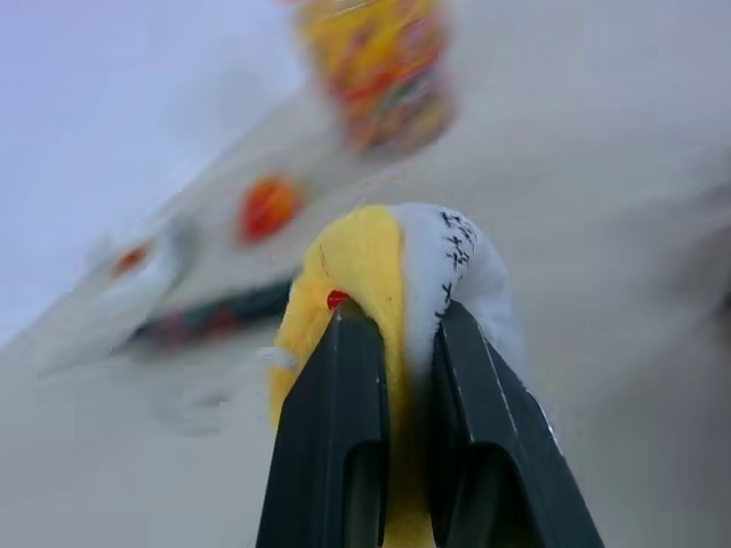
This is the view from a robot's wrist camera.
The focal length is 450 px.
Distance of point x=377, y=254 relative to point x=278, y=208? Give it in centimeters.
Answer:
39.8 cm
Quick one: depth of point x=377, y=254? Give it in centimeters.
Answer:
8.2 cm
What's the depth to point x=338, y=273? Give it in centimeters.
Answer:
8.8 cm
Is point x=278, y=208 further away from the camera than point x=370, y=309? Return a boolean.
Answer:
True
